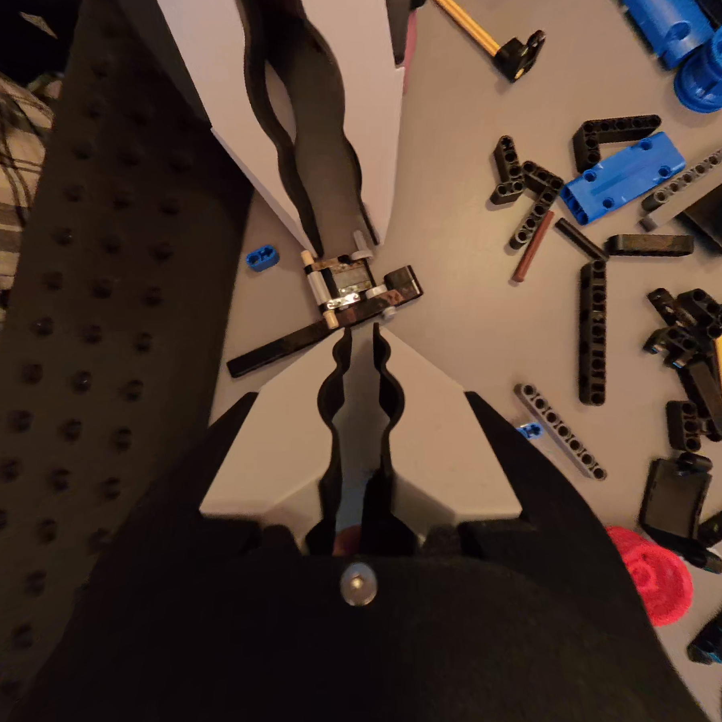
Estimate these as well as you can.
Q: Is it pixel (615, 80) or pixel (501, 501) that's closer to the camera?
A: Pixel (501, 501).
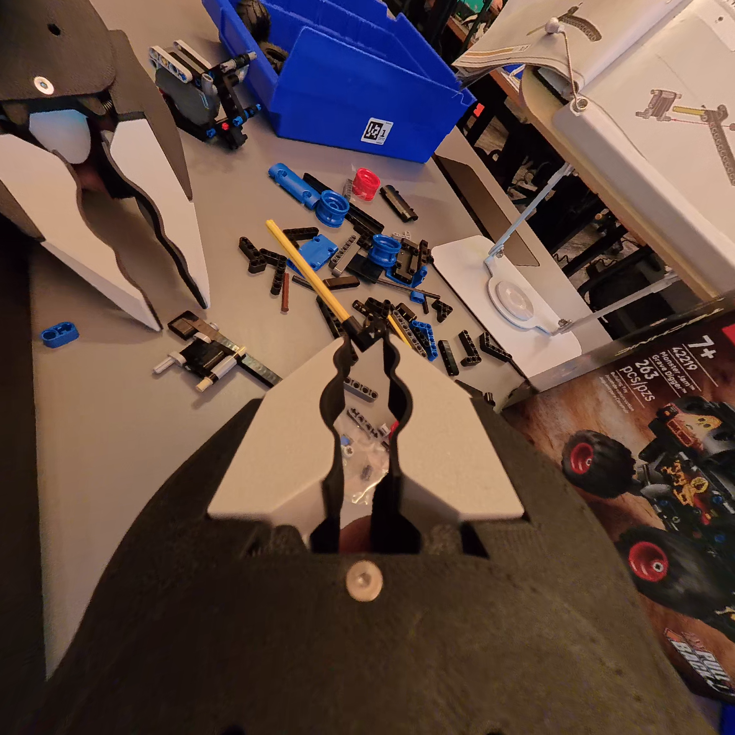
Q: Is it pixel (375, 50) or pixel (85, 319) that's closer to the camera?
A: Pixel (85, 319).
